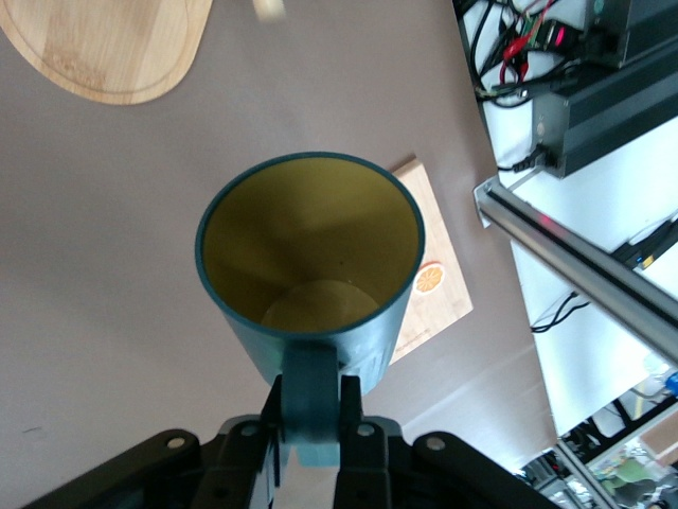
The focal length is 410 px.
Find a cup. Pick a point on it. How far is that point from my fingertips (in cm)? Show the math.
Where the fingertips would meet: at (316, 414), depth ≈ 16.4 cm
Cup: at (309, 244), depth ≈ 20.7 cm
Ahead = object depth − fingertip depth = 20.7 − 16.4 = 4.3 cm
Right of the fingertips ≈ -0.6 cm
Down from the fingertips ≈ -7.0 cm
Straight-line distance = √(ahead² + right² + down²) = √(4.3² + (-0.6)² + (-7.0)²) = 8.2 cm
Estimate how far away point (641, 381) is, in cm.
142.8
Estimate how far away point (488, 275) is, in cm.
70.5
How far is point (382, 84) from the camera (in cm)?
43.5
